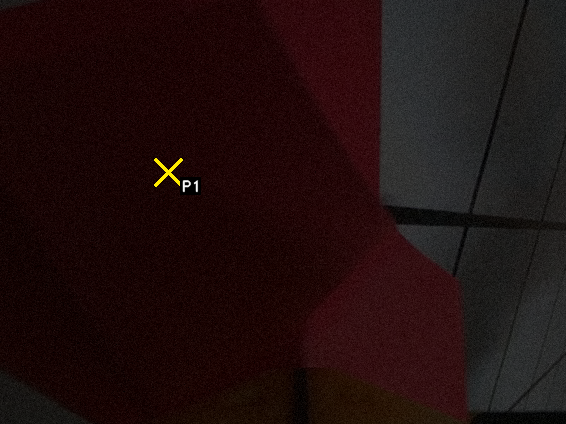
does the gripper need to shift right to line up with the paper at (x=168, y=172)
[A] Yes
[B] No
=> [B] No
